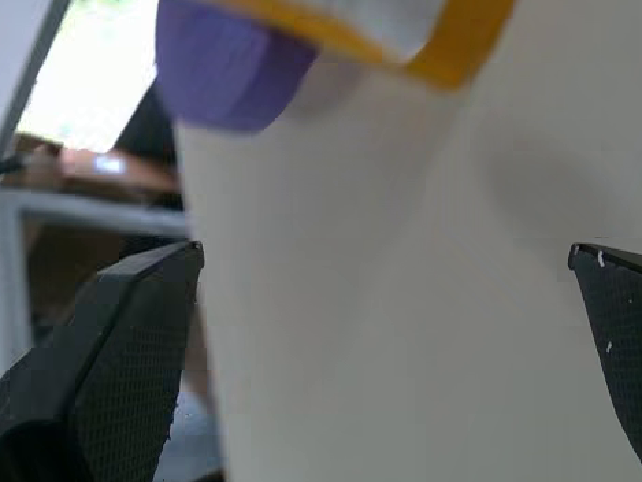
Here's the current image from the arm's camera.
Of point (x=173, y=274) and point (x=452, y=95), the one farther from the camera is point (x=452, y=95).
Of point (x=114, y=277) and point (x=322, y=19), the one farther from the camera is point (x=322, y=19).
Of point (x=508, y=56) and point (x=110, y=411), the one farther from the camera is point (x=508, y=56).
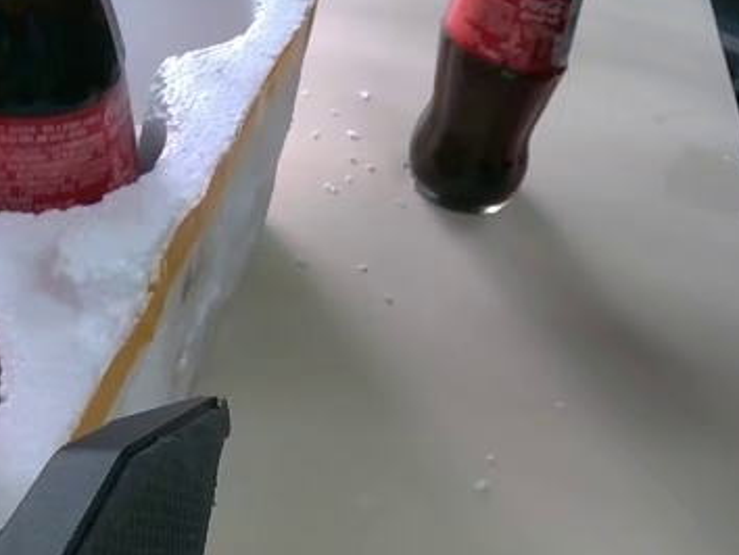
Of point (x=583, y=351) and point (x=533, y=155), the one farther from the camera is point (x=533, y=155).
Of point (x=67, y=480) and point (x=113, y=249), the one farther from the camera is point (x=113, y=249).
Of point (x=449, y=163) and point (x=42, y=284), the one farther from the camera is point (x=449, y=163).
